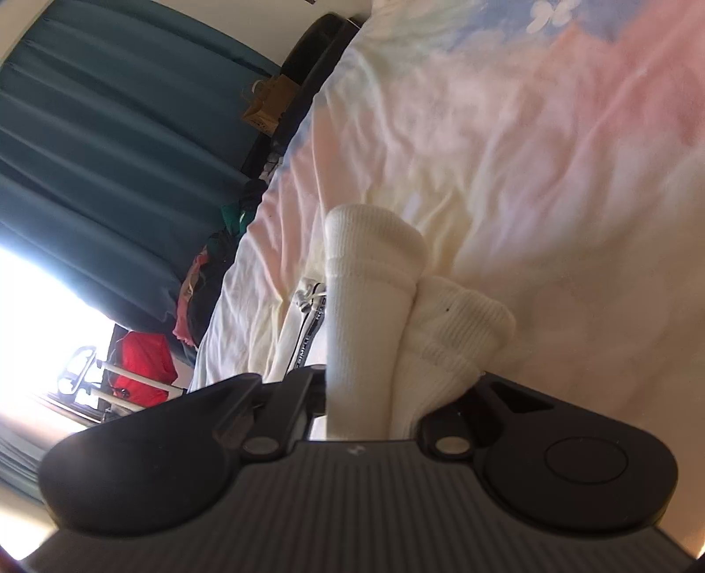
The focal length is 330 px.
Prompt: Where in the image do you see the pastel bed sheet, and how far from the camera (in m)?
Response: [529, 154], 0.174 meters

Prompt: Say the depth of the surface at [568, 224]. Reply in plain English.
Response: 0.142 meters from the camera.

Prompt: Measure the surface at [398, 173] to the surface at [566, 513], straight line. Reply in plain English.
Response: That's roughly 0.281 meters.

